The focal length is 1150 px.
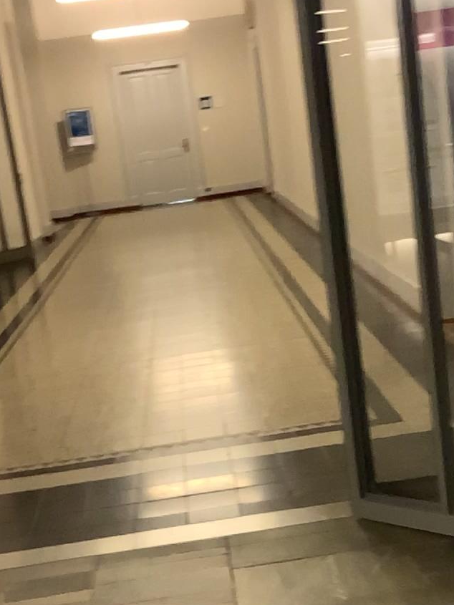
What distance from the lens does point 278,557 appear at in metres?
3.75

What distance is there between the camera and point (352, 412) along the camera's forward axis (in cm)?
397

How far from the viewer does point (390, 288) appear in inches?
181

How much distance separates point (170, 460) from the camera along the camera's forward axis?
486 centimetres

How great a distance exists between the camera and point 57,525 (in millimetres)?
4345
